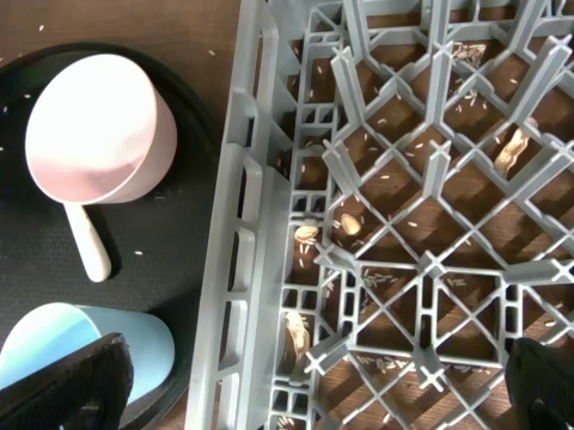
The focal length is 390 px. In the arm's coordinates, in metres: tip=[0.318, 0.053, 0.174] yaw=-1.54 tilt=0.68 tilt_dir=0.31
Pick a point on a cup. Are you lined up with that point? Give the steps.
Cup: at (60, 326)
Spot straight below the gripper: (370, 323)
Gap right in the image: about -0.188 m
Gap up in the image: about -0.002 m
Image right, in the arm's axes = (cos(yaw), sin(yaw)) = (cos(-1.54), sin(-1.54)) = (0.031, -1.000)
Image up, in the arm's axes = (-sin(yaw), cos(yaw)) = (1.000, 0.031)
Move = gap right * image right + gap up * image up = -0.188 * (0.031, -1.000) + (-0.002) * (1.000, 0.031) = (-0.008, 0.188) m
New position = tip + move = (0.318, 0.053) + (-0.008, 0.188) = (0.310, 0.241) m
Length of the move = sqrt((-0.008)^2 + 0.188^2) = 0.188 m
Lined up (within 0.02 m)? 0.188 >= 0.02, so no
